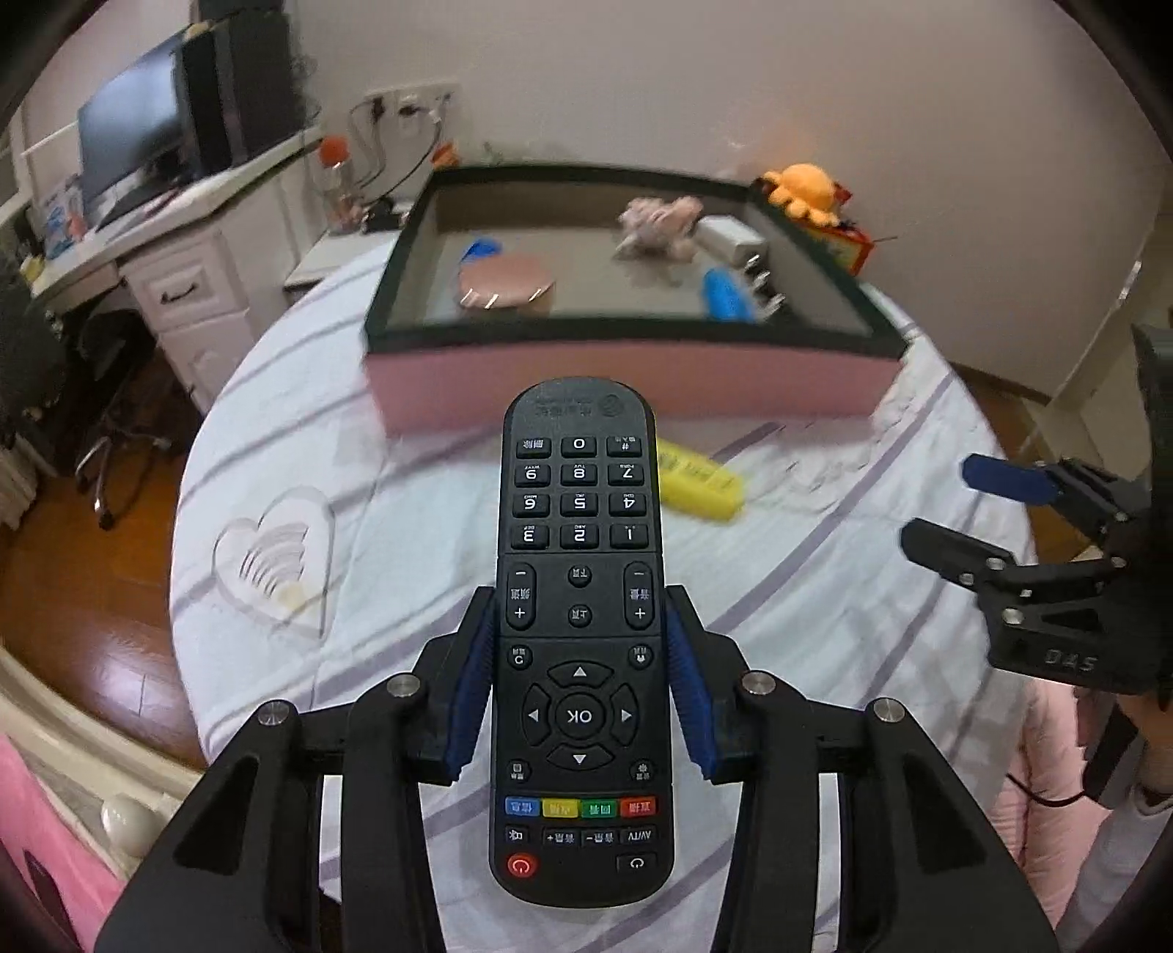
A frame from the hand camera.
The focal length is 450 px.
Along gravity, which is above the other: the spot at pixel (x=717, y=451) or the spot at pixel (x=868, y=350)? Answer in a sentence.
It's the spot at pixel (x=868, y=350).
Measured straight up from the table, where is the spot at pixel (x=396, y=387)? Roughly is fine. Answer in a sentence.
It's 3 cm up.
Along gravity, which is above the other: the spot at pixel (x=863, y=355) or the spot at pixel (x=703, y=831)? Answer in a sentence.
It's the spot at pixel (x=863, y=355).
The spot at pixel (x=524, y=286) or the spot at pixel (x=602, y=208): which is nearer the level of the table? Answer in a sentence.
It's the spot at pixel (x=602, y=208).
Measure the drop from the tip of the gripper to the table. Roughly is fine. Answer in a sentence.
The drop is 3 cm.
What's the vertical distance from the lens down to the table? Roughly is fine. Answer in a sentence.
It's 16 cm up.
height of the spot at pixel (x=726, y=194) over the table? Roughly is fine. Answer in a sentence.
Its height is 5 cm.
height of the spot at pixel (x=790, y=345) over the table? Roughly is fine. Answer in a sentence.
Its height is 5 cm.
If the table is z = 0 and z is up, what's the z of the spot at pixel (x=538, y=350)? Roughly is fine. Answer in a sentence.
Its height is 4 cm.
